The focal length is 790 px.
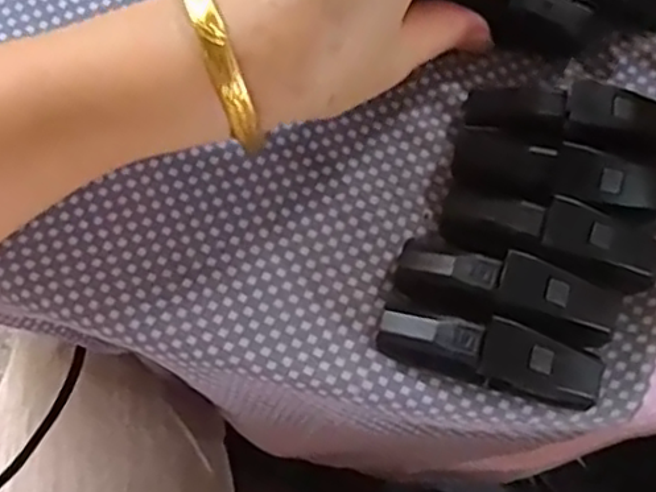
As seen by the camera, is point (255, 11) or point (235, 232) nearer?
point (255, 11)

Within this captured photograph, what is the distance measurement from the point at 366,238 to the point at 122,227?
0.282 ft

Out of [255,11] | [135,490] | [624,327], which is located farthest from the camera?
[135,490]

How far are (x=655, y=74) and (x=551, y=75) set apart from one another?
0.038m

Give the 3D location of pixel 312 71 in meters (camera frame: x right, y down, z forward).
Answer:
(-0.005, -0.051, 0.232)

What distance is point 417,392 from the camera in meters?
0.263

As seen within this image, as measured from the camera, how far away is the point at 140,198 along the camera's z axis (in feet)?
0.928

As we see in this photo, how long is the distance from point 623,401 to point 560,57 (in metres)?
0.126

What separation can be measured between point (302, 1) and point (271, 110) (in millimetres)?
33

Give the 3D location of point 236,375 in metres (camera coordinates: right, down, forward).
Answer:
(-0.031, 0.044, 0.270)

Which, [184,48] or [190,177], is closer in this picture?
[184,48]

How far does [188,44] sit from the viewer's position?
231 millimetres

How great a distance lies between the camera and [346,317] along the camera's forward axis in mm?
269

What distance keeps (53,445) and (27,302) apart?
0.250 meters

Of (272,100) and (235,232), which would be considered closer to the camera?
(272,100)

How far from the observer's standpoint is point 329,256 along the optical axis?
0.902ft

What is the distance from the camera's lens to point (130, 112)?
23.5 cm

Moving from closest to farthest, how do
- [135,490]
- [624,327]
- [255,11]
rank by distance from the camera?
[255,11]
[624,327]
[135,490]

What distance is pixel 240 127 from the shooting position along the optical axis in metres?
0.242

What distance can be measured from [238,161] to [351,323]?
7.2 centimetres

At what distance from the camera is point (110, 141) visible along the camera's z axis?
0.242m

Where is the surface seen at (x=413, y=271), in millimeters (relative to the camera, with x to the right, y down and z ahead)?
(29, 8, 263)

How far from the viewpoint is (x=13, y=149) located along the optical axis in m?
0.235
